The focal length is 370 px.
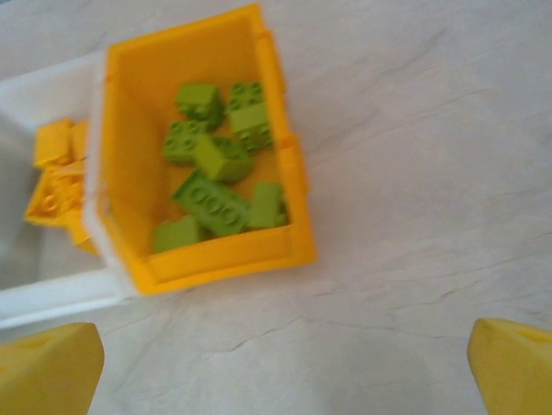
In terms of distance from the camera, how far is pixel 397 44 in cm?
31.4

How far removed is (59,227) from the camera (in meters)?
0.315

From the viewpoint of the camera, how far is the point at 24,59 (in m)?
0.421

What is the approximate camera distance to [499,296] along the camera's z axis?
0.225m

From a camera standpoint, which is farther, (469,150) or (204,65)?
(204,65)

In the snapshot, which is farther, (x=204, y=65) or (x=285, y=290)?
(x=204, y=65)

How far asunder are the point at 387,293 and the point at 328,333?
0.046m

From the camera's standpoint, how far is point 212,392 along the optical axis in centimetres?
24.1

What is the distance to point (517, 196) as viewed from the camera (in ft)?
0.803

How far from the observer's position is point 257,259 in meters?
0.231

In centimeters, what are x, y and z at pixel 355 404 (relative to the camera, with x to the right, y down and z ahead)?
(4.8, 11.8, 22.1)

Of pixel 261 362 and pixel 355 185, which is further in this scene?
pixel 355 185

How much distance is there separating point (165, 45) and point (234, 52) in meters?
0.052

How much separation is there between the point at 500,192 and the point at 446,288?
77mm

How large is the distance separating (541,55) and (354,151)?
0.536ft

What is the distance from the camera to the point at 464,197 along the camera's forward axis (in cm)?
25.3

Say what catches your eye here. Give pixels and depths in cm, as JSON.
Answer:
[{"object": "orange-yellow bin", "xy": [222, 258], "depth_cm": 23.2}, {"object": "white bin", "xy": [21, 295], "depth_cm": 24.9}]

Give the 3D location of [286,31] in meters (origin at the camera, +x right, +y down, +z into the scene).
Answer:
(0.010, -0.168, 0.348)
